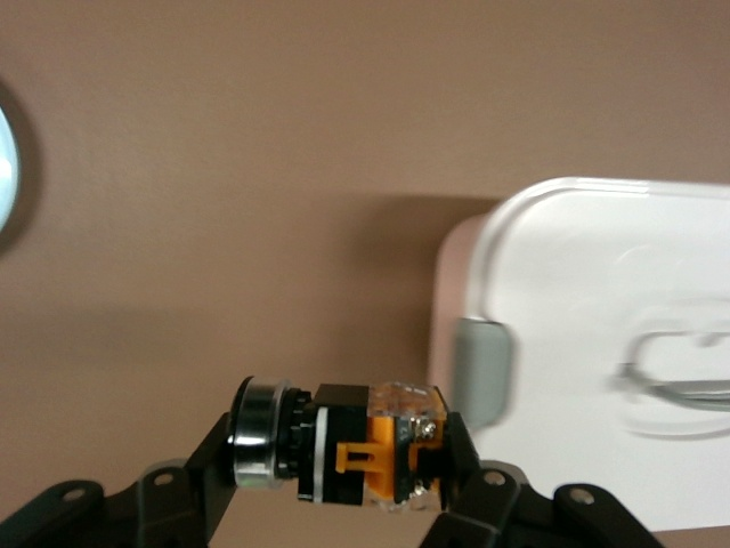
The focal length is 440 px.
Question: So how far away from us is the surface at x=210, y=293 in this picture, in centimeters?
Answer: 38.1 centimeters.

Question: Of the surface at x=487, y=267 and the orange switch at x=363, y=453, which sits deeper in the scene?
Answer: The surface at x=487, y=267.

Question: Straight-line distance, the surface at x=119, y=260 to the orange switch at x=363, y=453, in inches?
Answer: 12.6 inches.

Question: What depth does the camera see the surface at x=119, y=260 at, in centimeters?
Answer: 36.5 centimeters.

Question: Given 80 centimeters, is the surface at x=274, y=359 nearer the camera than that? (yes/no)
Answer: Yes.

